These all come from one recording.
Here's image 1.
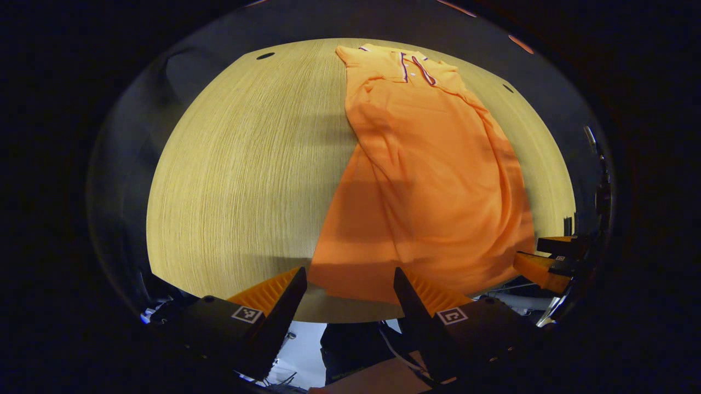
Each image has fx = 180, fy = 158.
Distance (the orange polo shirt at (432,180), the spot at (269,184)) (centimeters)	19
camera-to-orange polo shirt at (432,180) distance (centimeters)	19
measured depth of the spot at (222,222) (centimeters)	17
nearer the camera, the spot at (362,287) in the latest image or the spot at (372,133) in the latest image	spot at (362,287) in the latest image
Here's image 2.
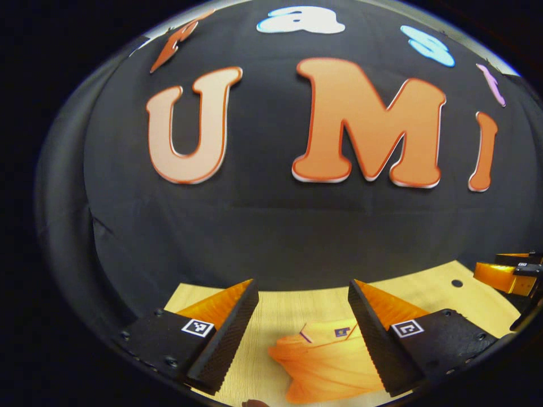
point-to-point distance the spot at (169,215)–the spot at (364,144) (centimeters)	53
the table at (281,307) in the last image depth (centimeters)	46
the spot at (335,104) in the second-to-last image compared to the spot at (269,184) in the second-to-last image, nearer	spot at (269,184) in the second-to-last image
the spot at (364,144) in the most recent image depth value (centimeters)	32
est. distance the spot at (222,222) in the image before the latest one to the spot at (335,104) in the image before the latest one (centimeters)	24
